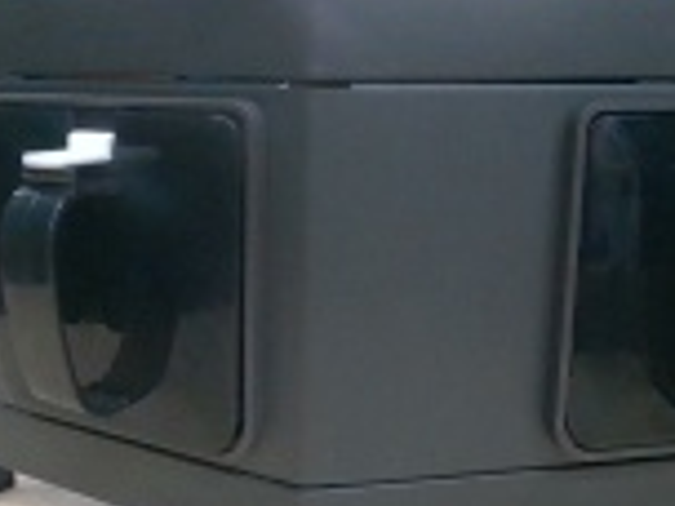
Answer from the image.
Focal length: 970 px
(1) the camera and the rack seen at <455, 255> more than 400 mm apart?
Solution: No
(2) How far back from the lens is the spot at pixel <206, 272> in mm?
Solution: 180 mm
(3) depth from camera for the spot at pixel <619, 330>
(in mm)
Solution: 195 mm
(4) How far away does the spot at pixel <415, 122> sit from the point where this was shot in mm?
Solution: 176 mm
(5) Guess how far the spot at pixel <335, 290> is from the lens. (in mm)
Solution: 176 mm
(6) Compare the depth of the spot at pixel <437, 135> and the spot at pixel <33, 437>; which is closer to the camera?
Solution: The spot at pixel <437, 135>
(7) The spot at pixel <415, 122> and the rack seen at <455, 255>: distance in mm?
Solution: 26 mm
